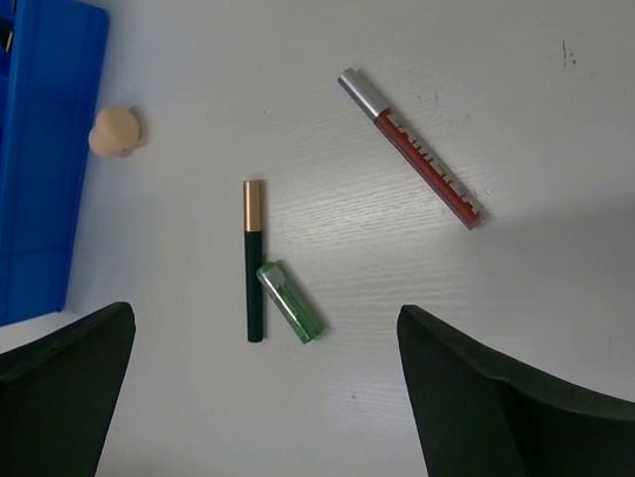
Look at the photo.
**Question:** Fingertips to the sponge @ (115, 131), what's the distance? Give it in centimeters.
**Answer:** 32.6

